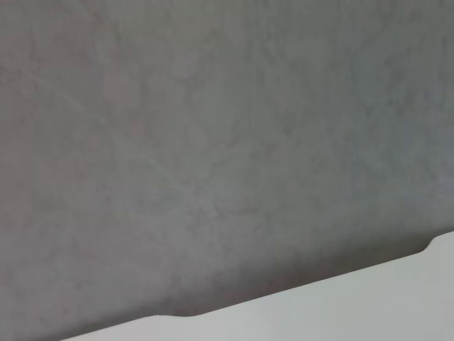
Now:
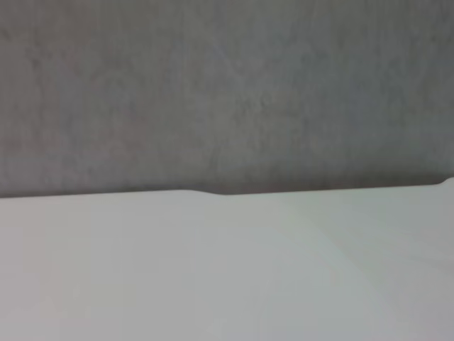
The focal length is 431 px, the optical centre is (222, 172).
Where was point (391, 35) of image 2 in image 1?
[341, 113]
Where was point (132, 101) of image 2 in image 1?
[72, 239]
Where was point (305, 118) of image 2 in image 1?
[266, 213]
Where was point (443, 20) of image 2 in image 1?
[395, 85]
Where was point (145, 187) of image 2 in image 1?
[105, 320]
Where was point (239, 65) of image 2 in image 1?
[183, 177]
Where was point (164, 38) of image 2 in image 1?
[95, 170]
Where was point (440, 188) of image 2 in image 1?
[423, 257]
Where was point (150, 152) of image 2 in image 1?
[103, 284]
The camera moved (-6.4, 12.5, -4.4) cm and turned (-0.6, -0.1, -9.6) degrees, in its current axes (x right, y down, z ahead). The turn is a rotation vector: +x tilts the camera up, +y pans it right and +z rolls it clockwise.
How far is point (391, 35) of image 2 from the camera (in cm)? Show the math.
Match in image 1: (341, 113)
Lens distortion: small
Without the rotation = (341, 113) rotated by (0.6, 0.1, 9.6) degrees = (351, 129)
Disparity in y = 129 - 35 = 94 px
Pixels from centre = 129 - 172 = -43 px
Depth = (focal length · move down - pixels from centre · move ahead) / disparity = (431 · 12.5 - (-43) · (-4.4)) / 94 = (5387.5 - 189.2) / 94 = 5198.3 / 94 = 55.3 cm
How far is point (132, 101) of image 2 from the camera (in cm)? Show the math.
Match in image 1: (72, 239)
Lens distortion: small
Without the rotation = (72, 239) rotated by (0.6, 0.1, 9.6) degrees = (64, 209)
Disparity in y = 209 - 101 = 108 px
Pixels from centre = 209 - 172 = 37 px
Depth = (focal length · move down - pixels from centre · move ahead) / disparity = (431 · 12.5 - 37 · (-4.4)) / 108 = (5387.5 - (-162.8)) / 108 = 5550.3 / 108 = 51.4 cm
